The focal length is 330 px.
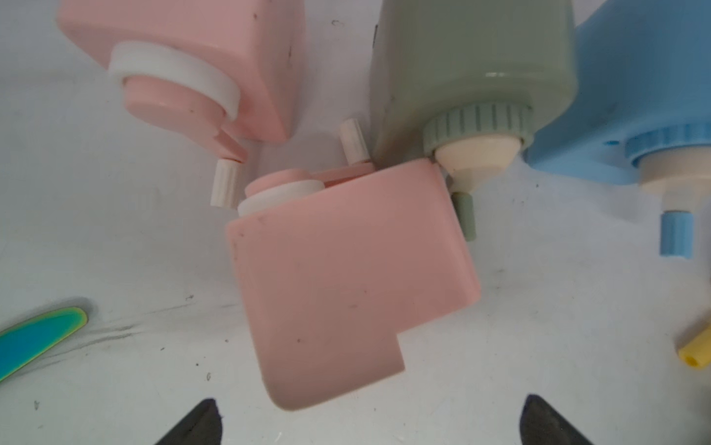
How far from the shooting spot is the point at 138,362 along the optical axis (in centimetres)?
14.4

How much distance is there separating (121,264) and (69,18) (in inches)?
3.77

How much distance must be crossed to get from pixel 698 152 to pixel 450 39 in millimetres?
90

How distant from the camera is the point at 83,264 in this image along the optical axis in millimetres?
144

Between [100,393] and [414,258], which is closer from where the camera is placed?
[414,258]

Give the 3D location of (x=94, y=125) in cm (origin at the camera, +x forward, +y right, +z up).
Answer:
(14.9, -11.7, 4.1)

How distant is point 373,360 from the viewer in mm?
102

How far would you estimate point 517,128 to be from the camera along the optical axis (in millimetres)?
96

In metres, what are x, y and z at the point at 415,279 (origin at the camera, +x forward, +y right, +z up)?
(0.104, 0.019, -0.017)

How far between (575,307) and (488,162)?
4.29 inches

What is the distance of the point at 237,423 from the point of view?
146 mm

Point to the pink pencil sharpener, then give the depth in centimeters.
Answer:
[348, 284], 10.3 centimeters

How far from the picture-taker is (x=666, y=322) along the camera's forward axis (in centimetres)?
17.0

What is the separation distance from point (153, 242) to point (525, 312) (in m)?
0.178

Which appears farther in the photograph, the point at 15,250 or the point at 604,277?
the point at 604,277

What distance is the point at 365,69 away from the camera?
6.46 inches

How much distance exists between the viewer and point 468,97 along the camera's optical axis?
3.82 inches

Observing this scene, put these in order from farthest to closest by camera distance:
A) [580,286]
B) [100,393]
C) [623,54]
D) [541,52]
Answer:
1. [580,286]
2. [100,393]
3. [623,54]
4. [541,52]
